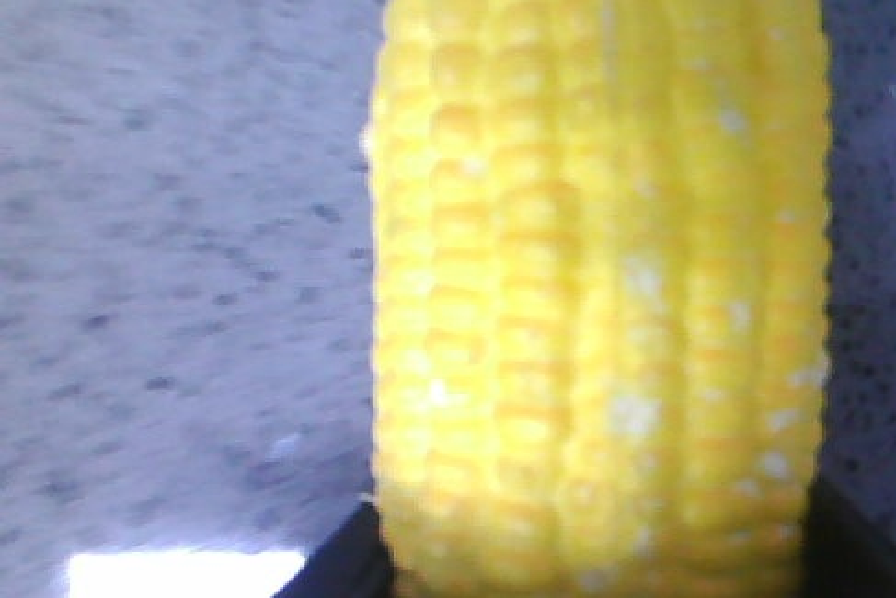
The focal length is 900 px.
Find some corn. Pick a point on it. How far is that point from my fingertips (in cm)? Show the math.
Where the fingertips would meet: pixel (606, 532), depth: about 11.7 cm
Corn: pixel (598, 131), depth: about 8.0 cm
Ahead = object depth - fingertip depth = 8.0 - 11.7 = -3.7 cm
Right of the fingertips: about -0.2 cm
Down from the fingertips: about -4.5 cm
Straight-line distance = sqrt(ahead^2 + right^2 + down^2) = sqrt((-3.7)^2 + (-0.2)^2 + (-4.5)^2) = 5.8 cm
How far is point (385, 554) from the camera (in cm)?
8.8
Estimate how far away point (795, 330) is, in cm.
8.7
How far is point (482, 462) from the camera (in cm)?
8.2
